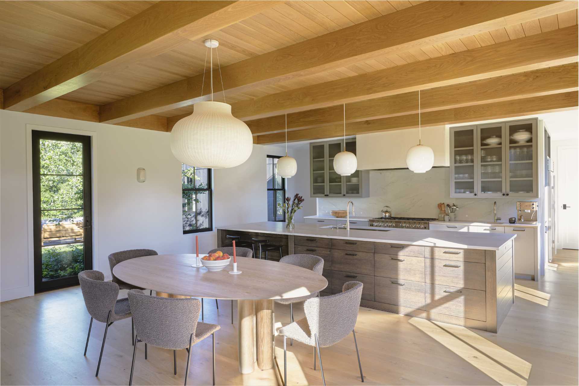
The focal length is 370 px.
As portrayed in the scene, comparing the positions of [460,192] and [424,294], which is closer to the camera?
[424,294]

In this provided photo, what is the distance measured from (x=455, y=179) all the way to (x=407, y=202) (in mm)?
1104

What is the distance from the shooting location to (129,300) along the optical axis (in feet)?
7.75

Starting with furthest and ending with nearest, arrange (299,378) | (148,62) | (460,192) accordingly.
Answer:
1. (460,192)
2. (148,62)
3. (299,378)

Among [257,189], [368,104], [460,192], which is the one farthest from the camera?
[257,189]

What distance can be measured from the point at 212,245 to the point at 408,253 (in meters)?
4.34

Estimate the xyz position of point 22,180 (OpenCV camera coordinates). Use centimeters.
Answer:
(-342, -16, 470)

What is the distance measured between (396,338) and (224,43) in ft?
9.80

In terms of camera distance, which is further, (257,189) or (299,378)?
(257,189)

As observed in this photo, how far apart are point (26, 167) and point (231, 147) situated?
367 cm

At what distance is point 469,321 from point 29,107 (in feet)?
17.5

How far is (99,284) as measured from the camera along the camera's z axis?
105 inches

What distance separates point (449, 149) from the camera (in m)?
6.25

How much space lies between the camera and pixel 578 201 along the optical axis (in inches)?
304

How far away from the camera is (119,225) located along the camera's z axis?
5.64 metres

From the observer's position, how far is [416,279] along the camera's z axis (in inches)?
151

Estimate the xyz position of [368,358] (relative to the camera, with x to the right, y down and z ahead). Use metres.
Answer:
(0.63, 1.32, 2.92)

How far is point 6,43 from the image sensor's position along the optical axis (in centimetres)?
308

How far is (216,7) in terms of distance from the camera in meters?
2.05

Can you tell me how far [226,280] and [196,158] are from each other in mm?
918

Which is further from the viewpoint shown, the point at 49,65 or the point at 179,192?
the point at 179,192

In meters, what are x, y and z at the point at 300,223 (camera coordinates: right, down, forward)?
(0.18, 0.49, 5.89)

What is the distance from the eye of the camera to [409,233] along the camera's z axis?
4379 mm
